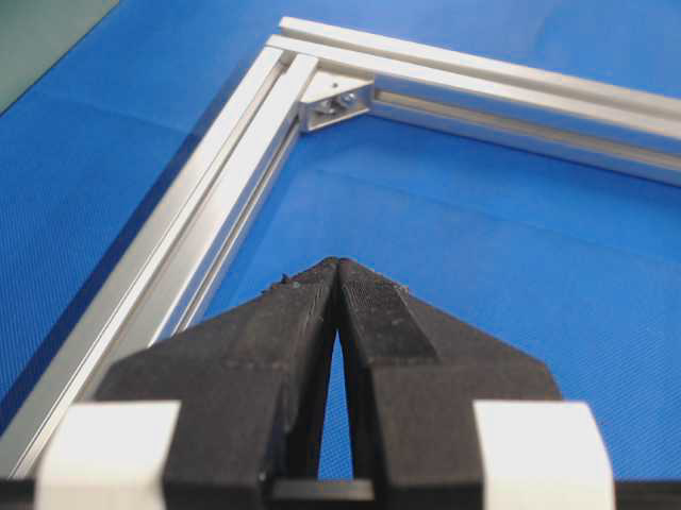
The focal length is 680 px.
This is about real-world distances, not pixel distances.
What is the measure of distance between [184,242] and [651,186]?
22.5cm

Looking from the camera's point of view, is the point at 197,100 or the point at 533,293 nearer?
the point at 533,293

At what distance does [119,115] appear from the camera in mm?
347

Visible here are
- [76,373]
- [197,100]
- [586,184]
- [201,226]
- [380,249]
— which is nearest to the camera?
[76,373]

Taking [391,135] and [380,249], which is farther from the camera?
[391,135]

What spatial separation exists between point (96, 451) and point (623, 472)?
0.219 m

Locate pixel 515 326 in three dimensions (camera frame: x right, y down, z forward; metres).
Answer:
(0.075, 0.031, 0.272)

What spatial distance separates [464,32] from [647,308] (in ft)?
0.670

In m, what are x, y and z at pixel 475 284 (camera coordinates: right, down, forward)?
(0.062, 0.014, 0.285)

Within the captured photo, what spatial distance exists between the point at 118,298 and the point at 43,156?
119 mm

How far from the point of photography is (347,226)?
0.303 m

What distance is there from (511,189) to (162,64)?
0.661 ft

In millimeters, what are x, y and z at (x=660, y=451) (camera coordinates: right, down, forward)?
(119, 72, 241)

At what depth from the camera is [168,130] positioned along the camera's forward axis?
0.341m

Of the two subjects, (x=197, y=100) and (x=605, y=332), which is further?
(x=197, y=100)

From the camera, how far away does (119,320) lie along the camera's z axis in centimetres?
24.3

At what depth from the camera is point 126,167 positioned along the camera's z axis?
1.061 ft

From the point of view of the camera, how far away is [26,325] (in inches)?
10.47

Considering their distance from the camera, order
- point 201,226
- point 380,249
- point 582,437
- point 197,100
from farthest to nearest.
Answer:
point 197,100 → point 380,249 → point 201,226 → point 582,437

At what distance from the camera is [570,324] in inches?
10.80

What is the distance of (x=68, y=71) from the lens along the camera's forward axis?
36.8 cm

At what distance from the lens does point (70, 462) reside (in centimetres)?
6.5
